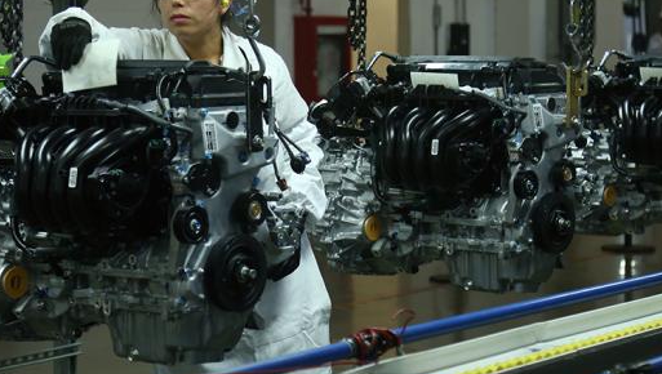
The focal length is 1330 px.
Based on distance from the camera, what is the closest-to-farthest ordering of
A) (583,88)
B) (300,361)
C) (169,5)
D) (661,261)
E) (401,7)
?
1. (300,361)
2. (169,5)
3. (583,88)
4. (661,261)
5. (401,7)

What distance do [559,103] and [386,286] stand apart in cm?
361

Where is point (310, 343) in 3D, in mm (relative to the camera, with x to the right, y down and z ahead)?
(-69, 526, 4495)

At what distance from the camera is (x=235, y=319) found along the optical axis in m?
4.45

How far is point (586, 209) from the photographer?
7.34 metres

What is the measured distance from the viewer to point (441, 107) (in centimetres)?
681

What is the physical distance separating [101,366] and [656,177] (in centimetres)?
356

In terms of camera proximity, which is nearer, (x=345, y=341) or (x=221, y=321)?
(x=345, y=341)

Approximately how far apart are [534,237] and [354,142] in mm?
1076

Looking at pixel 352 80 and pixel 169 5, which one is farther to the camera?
pixel 352 80

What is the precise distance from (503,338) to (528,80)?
3.11 m

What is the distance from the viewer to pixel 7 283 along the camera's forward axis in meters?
4.66

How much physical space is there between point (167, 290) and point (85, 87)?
73cm

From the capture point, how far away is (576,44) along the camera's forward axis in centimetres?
647

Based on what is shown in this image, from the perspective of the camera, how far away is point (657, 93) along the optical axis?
26.8ft

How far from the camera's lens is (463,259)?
691 centimetres

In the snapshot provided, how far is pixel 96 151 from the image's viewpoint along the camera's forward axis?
4.34m

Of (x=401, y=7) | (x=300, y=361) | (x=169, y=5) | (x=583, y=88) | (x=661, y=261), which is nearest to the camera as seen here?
(x=300, y=361)

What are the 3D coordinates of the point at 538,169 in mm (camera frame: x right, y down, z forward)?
(1069, -89, 6841)

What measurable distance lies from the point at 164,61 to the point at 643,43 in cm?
1609

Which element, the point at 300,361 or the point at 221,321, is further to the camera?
the point at 221,321

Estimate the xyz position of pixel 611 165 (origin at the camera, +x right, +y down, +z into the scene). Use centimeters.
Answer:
(164, -12, 777)

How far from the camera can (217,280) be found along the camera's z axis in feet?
14.4
